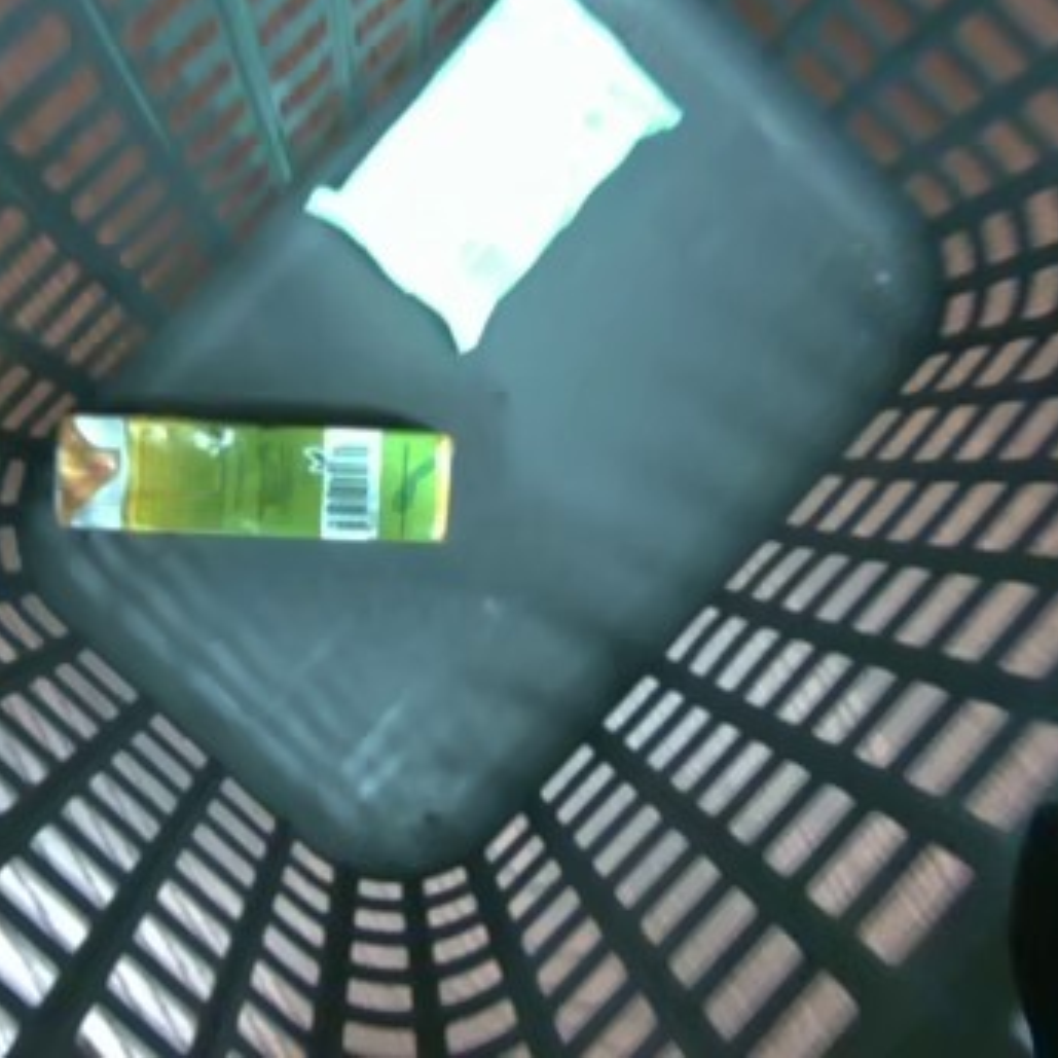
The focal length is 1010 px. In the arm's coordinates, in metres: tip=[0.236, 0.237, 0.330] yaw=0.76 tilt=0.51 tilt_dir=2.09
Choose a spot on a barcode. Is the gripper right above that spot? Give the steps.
Barcode: pixel (353, 445)
Where the gripper would land: (365, 618)
Error right in the picture ≈ -0.007 m
Error up in the picture ≈ 0.064 m
Picture right, in the arm's axes = (cos(yaw), sin(yaw)) = (cos(0.76), sin(0.76)) = (0.725, 0.689)
Picture up, in the arm's axes = (-sin(yaw), cos(yaw)) = (-0.689, 0.725)
Move = error right × picture right + error up × picture up = -0.007 × (0.725, 0.689) + 0.064 × (-0.689, 0.725) = (-0.049, 0.042) m
New position = tip + move = (0.236, 0.237) + (-0.049, 0.042) = (0.187, 0.279) m
Length of the move = √((-0.049)² + 0.042²) = 0.065 m
Lined up (within 0.02 m)? 0.065 ≥ 0.02, so no
